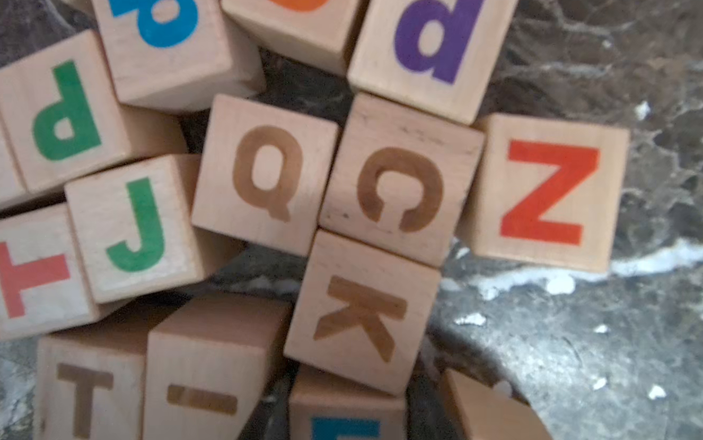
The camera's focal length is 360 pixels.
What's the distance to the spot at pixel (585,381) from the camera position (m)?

roughly 0.114 m

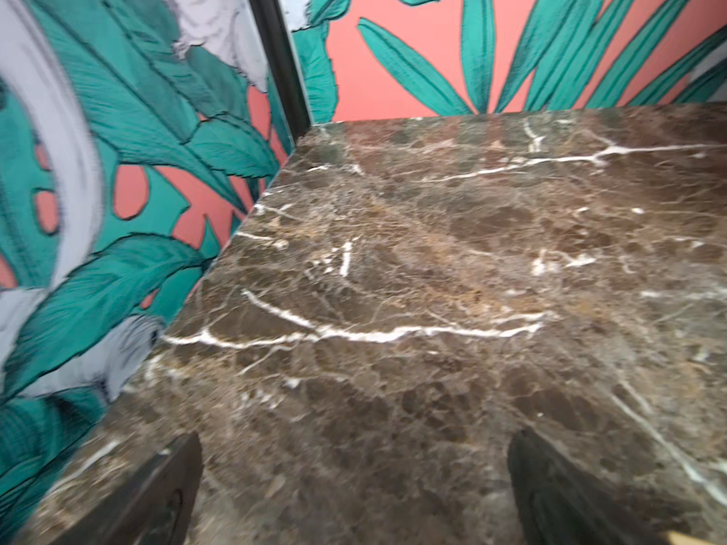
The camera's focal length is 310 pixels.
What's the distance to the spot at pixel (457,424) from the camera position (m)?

roughly 0.181 m

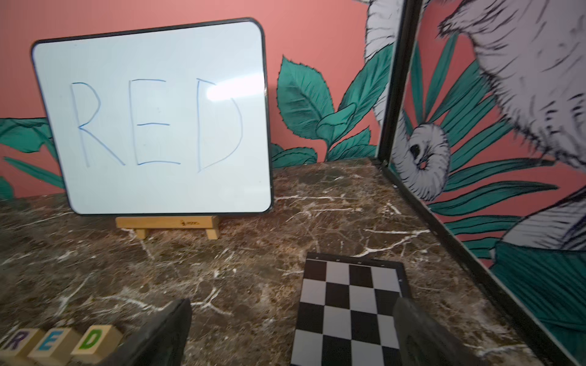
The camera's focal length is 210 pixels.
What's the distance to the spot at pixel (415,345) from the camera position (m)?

roughly 0.078 m

